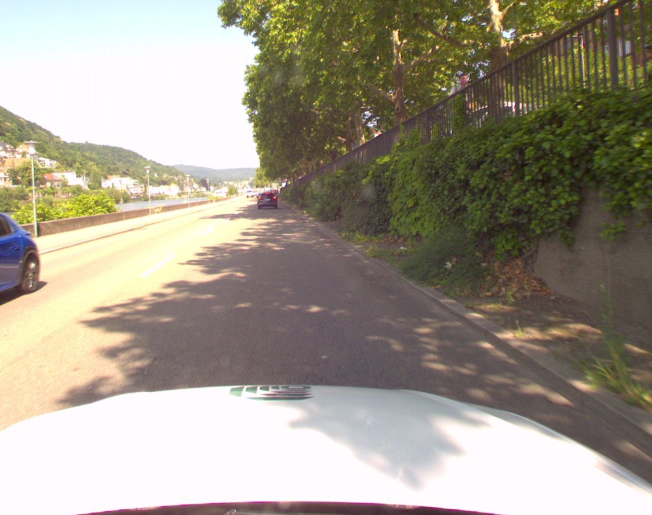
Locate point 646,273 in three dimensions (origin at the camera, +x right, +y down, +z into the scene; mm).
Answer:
(2860, 110, 5074)

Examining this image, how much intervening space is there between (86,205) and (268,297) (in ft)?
86.6

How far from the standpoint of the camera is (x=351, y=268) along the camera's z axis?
925cm

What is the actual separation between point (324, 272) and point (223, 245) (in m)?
4.78

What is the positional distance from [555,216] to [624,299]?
113cm

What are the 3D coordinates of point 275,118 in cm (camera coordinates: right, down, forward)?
(-382, -984, 3519)

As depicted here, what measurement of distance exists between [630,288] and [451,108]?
16.7 feet

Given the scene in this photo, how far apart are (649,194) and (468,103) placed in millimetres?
4784

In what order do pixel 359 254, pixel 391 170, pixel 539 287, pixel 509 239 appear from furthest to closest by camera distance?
pixel 391 170 > pixel 359 254 > pixel 509 239 > pixel 539 287

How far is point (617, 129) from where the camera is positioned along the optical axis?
4.87m

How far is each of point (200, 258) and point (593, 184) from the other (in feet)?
24.3

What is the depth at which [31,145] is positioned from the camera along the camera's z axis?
62.8ft

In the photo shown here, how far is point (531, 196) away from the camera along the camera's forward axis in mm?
6113

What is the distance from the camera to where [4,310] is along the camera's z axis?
623cm

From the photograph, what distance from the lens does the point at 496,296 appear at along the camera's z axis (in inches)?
241

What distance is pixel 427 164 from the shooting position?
8.25 metres

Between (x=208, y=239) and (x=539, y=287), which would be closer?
(x=539, y=287)

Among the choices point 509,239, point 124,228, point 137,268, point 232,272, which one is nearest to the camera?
point 509,239

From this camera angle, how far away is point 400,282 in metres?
7.81

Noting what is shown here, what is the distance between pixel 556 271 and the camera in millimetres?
6549

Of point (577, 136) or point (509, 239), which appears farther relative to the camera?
point (509, 239)

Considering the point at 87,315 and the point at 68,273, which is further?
the point at 68,273

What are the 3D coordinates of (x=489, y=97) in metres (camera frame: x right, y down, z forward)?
(2.54, -2.53, 8.17)
